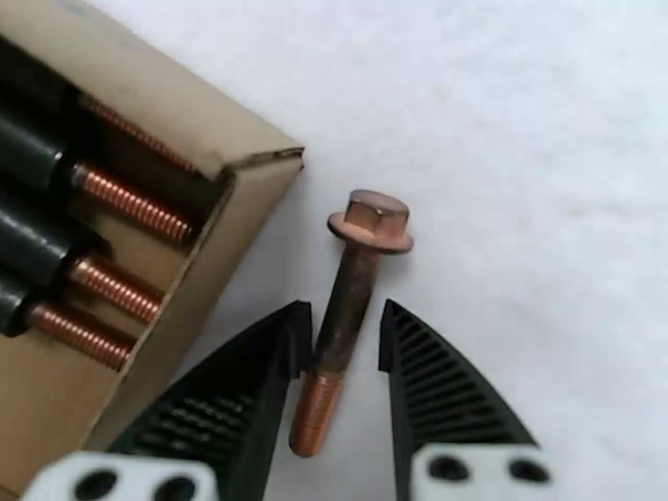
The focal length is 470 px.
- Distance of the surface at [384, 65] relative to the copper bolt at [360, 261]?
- 0.054 m
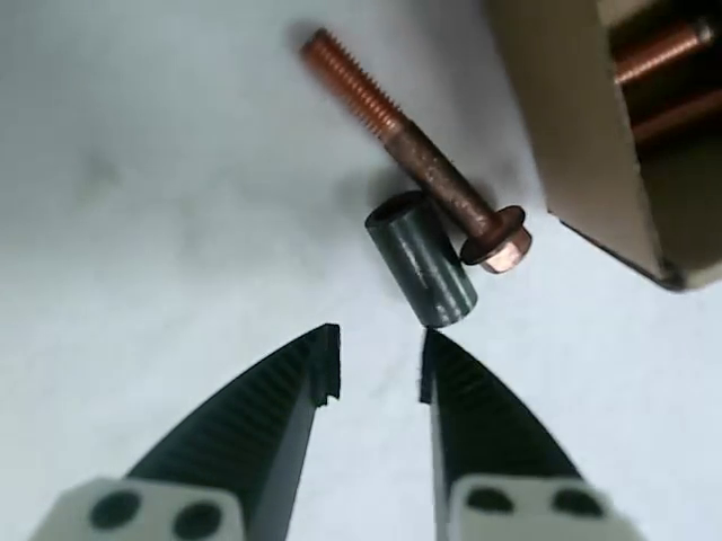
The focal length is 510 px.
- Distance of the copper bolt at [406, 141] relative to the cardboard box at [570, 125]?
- 0.037 m
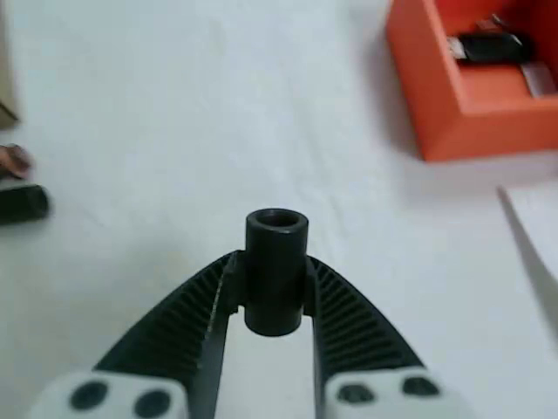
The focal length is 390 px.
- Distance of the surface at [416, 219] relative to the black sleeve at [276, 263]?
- 0.126 m
